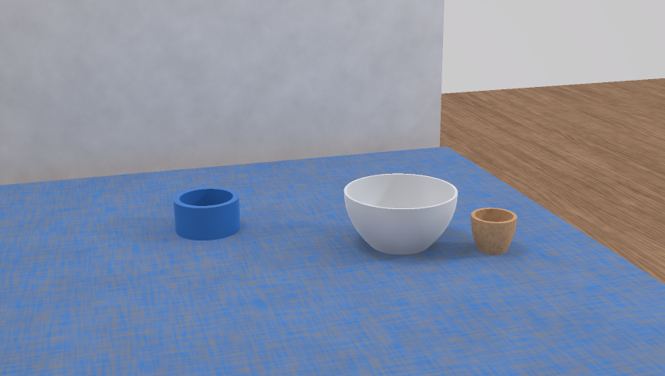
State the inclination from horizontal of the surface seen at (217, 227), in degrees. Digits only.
90
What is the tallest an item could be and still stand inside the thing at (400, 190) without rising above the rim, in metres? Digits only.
0.069
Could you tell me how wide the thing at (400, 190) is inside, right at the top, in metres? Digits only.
0.146
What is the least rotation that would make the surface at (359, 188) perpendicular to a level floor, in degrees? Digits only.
7
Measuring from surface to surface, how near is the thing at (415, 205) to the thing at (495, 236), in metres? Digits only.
0.022
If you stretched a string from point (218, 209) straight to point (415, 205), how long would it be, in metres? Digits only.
0.278
